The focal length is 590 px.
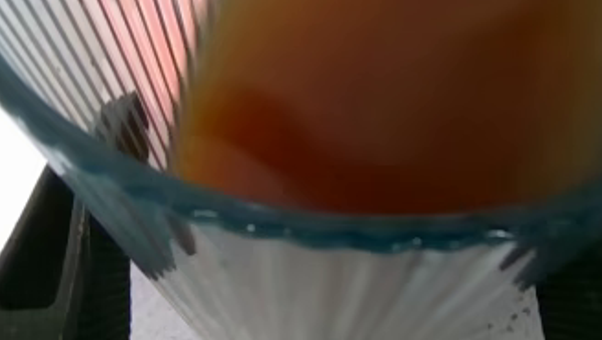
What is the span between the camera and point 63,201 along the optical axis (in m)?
0.090

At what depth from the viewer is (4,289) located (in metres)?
0.078

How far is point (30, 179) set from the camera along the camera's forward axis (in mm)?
483

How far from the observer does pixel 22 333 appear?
7.3 centimetres

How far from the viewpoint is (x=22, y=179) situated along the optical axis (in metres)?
0.479

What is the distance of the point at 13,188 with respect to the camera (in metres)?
0.481
